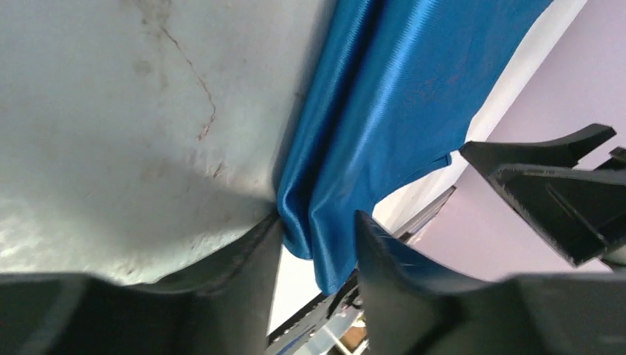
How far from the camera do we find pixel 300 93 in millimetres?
108

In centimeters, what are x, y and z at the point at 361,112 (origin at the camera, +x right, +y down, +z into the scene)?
(1.7, -2.5, 11.7)

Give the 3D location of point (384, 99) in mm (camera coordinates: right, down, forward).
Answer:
(26, -29, 116)

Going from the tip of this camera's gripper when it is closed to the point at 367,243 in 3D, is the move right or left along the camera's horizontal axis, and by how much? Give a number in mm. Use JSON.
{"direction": "right", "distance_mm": 19}

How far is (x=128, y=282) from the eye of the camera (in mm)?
103

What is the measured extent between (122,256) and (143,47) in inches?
2.47

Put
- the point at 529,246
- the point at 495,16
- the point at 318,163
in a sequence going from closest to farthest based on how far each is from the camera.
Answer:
the point at 318,163, the point at 495,16, the point at 529,246

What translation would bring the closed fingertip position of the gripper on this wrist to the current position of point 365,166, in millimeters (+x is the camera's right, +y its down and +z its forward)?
(26, -24, 8)

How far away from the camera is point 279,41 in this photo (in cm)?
8.7

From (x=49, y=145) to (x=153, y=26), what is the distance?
31 millimetres

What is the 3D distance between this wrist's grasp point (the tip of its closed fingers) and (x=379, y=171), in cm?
5.6

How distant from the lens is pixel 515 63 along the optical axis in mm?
349

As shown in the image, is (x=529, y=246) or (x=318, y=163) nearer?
(x=318, y=163)

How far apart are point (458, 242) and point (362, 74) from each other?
0.699m

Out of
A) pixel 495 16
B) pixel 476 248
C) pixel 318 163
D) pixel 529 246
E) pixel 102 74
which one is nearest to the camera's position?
pixel 102 74

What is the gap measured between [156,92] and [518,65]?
1.378ft

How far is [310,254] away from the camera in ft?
0.503

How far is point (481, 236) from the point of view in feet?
2.217

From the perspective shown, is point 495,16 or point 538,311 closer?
point 538,311

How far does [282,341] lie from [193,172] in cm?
30.1

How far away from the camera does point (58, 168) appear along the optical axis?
65 millimetres

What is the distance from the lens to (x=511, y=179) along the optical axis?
0.691ft

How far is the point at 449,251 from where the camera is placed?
730 mm

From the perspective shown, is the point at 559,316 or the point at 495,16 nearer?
the point at 559,316

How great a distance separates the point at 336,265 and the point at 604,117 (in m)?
0.573

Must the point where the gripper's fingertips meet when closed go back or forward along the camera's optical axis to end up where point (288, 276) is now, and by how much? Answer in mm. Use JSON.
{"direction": "forward", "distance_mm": 75}

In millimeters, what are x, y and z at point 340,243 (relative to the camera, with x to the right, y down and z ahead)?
(13, 33, 160)
